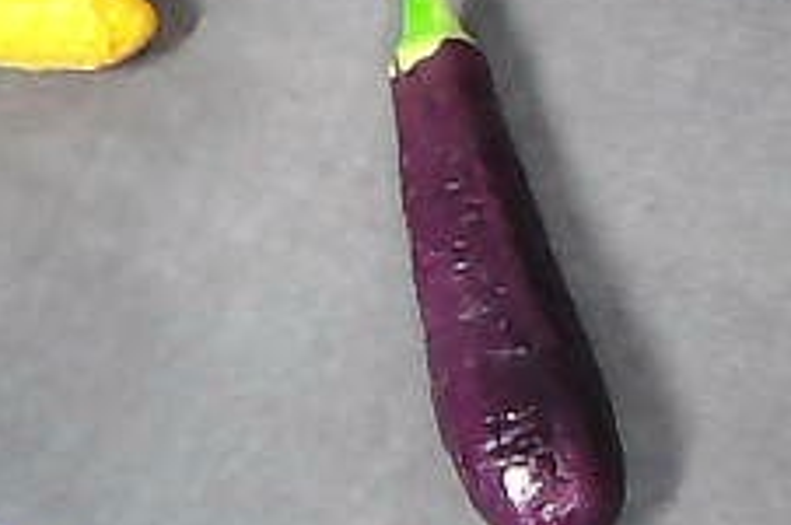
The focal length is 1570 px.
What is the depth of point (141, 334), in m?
0.492
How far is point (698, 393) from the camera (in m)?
0.429
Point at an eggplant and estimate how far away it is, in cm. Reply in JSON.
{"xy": [519, 393], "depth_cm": 40.4}
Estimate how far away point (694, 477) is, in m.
0.421
